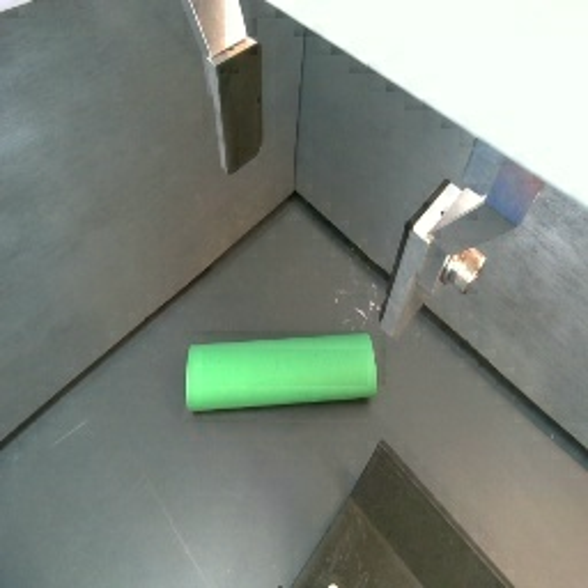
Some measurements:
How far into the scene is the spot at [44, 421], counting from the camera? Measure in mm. 292 mm.
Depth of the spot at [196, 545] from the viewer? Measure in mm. 252 mm.
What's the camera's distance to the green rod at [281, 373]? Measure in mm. 284 mm.
